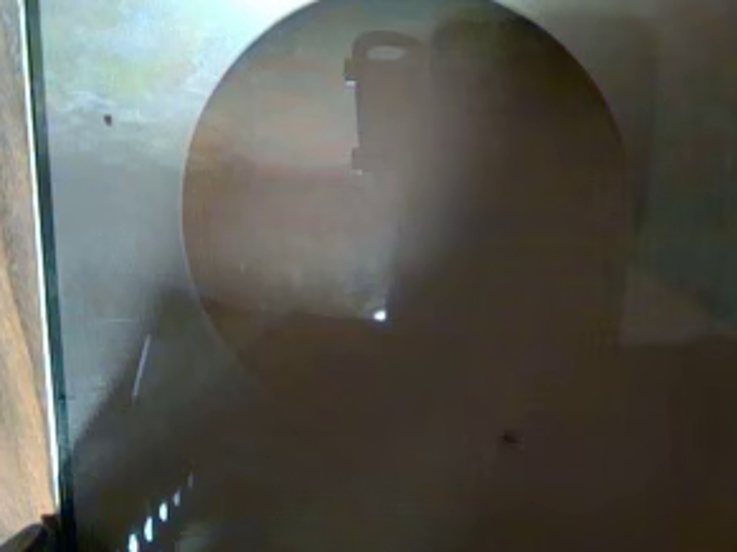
Q1. Let me know the depth of pixel (333, 211). Use centimeters.
A1. Depth: 8 centimetres.

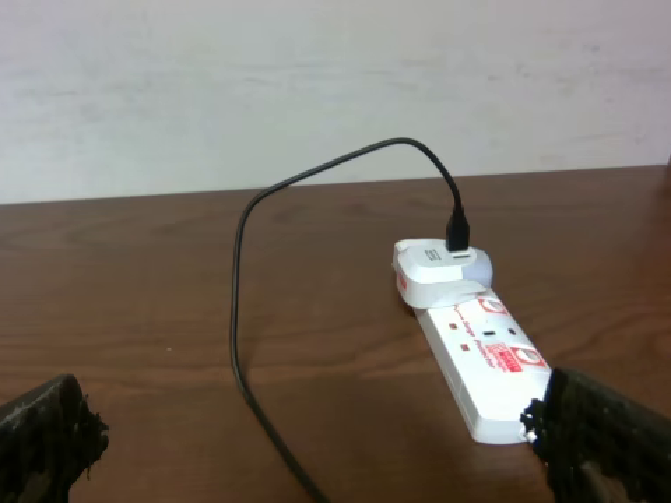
Q2. Let me know the depth of pixel (568, 83). Use centimeters.
A2. Depth: 60 centimetres.

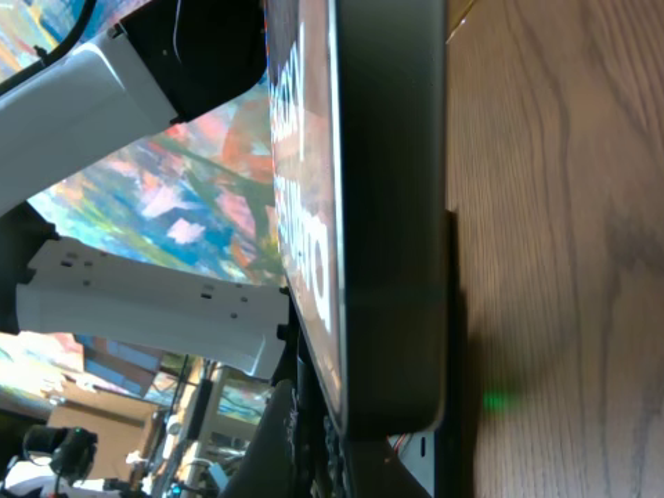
Q3. Let me know the depth of pixel (17, 245). Use centimeters.
A3. Depth: 30 centimetres.

